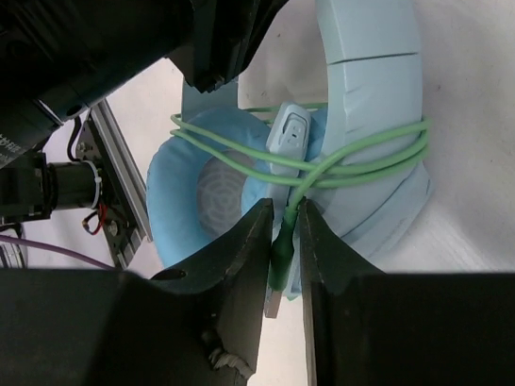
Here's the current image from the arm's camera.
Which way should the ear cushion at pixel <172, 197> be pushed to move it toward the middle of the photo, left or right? Right
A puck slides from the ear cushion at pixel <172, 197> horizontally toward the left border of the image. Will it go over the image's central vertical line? No
